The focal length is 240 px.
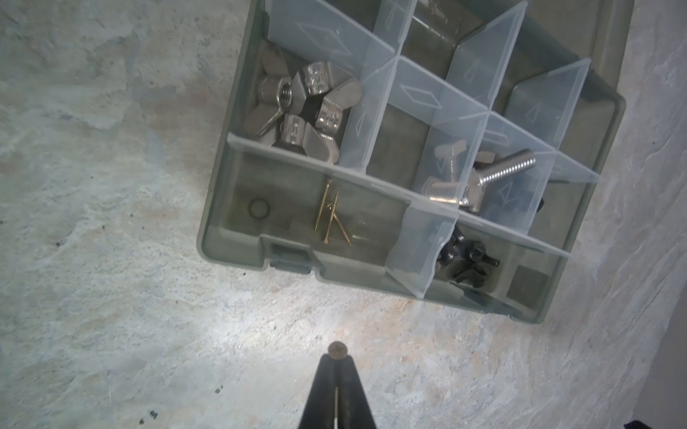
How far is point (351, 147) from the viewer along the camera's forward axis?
0.162 meters

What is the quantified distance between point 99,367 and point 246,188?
6.10 inches

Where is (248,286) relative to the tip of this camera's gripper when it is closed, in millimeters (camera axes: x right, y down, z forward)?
(-64, -9, 93)

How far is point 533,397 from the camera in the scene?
0.333m

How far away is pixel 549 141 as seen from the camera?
0.187m

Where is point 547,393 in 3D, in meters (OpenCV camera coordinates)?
(0.312, 0.220, 0.343)

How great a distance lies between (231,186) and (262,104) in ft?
0.180

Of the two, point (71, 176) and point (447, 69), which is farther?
point (447, 69)

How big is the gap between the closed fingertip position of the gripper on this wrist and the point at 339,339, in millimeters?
134

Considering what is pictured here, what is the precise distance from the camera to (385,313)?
23.1 cm

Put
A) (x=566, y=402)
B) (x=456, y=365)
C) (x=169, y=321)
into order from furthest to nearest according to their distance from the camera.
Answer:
(x=566, y=402) → (x=456, y=365) → (x=169, y=321)

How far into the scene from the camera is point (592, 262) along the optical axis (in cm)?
31.6

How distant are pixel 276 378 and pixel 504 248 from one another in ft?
0.862

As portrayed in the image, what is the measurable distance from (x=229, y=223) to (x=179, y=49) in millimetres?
106

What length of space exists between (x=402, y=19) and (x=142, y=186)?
0.182 meters

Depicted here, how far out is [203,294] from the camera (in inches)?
7.02

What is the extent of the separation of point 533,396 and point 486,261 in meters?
0.241

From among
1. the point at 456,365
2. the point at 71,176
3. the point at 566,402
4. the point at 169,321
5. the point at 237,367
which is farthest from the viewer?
the point at 566,402

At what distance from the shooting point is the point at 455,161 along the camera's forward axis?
17.2cm

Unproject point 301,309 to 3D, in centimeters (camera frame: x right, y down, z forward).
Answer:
(-2.5, 6.3, 20.4)

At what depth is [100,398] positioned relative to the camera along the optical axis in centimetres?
17.0

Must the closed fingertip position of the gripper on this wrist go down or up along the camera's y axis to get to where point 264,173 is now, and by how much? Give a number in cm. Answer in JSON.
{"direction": "up", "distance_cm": 8.9}

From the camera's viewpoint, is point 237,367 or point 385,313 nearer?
point 237,367

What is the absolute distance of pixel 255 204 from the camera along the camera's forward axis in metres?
0.175

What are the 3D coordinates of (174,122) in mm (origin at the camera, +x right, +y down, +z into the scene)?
(-101, -65, 154)

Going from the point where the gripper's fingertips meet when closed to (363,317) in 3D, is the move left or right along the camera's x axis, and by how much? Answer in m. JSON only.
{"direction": "right", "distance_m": 0.030}
